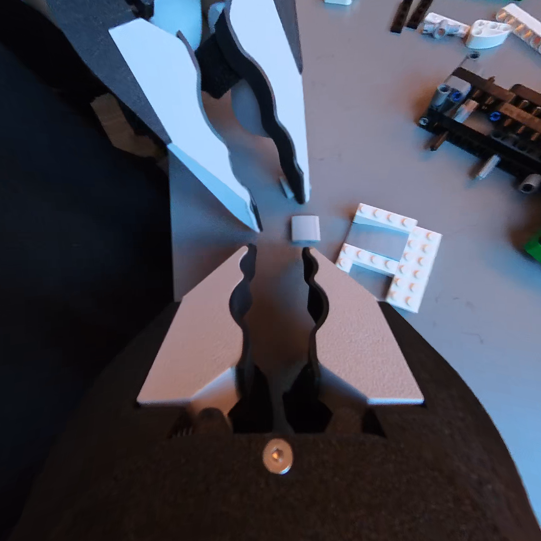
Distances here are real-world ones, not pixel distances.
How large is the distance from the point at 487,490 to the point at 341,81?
23.2 cm

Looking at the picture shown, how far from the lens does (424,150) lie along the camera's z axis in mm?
167

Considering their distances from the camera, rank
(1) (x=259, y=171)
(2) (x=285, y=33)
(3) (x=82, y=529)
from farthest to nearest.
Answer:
1. (1) (x=259, y=171)
2. (2) (x=285, y=33)
3. (3) (x=82, y=529)

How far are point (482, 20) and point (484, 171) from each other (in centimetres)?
12.1

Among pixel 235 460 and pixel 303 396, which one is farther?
pixel 303 396

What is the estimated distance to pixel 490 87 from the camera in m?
0.146

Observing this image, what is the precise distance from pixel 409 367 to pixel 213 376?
0.053 meters

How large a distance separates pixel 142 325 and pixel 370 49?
254 mm

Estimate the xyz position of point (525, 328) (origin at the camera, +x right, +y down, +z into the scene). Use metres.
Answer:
(0.133, 0.031, 0.129)

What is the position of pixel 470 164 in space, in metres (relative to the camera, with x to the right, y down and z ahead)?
(0.126, -0.066, 0.159)

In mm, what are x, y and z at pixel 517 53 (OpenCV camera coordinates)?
(171, -149, 177)

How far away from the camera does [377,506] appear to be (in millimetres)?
41

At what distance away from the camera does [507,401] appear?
121mm

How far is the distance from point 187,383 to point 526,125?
0.205m

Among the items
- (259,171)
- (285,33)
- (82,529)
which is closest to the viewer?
(82,529)

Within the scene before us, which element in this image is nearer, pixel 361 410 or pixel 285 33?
pixel 361 410

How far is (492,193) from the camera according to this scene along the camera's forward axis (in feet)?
0.498

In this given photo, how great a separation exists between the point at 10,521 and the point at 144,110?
0.183 metres

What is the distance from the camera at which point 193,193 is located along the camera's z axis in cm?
18.3

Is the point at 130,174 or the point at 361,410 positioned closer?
the point at 361,410

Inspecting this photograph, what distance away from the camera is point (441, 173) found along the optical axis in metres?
0.160

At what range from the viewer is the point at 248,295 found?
107 mm

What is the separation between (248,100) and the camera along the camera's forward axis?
153mm
